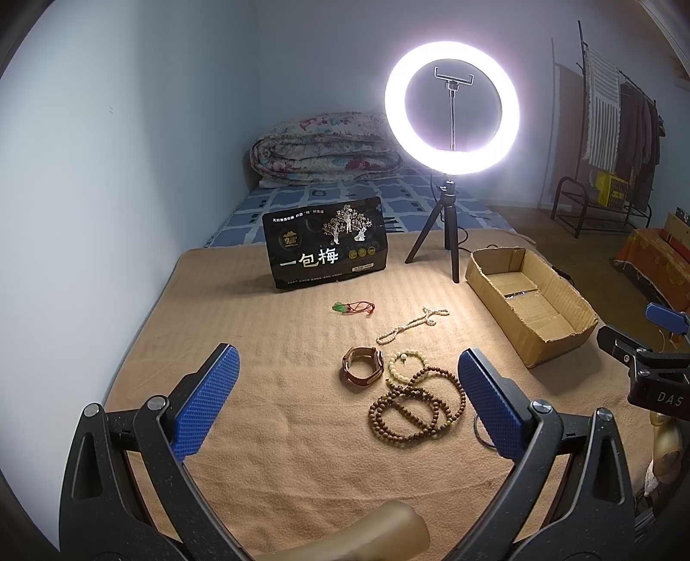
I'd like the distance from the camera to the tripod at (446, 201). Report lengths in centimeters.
49.1
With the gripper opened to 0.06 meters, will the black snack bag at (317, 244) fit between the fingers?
No.
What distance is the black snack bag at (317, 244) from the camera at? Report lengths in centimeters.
50.0
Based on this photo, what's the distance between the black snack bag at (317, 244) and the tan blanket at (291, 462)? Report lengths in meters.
0.374
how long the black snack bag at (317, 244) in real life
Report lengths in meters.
0.234
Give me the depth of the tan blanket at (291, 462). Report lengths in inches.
9.7
